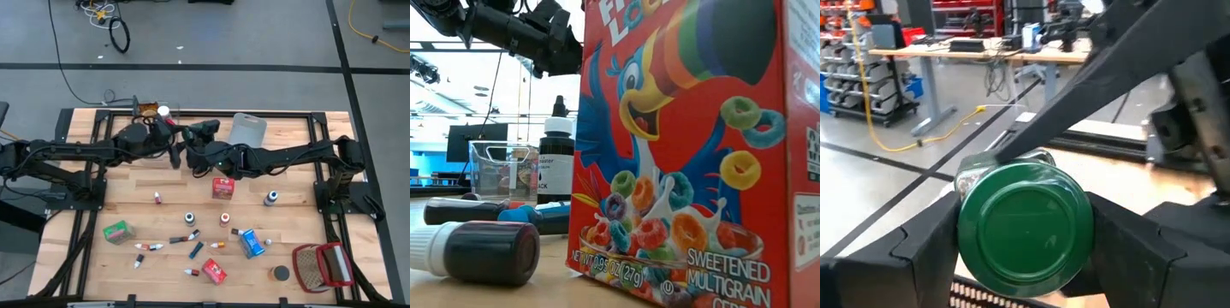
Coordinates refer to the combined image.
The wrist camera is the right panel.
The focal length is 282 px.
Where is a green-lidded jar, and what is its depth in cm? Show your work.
Pixel: (1025, 226)
Edge pixels: (957, 229), (1093, 220)
Size in the image = sqrt((1093 - 957)^2 + (229 - 220)^2) = 136 px
Real size: about 4.4 cm
Distance from the camera = focal length * real size / size in the image = 282 * 4.4 / 136 = 9.1 cm
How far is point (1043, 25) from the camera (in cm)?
194.3
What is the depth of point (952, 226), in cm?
8.8
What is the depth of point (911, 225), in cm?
7.6
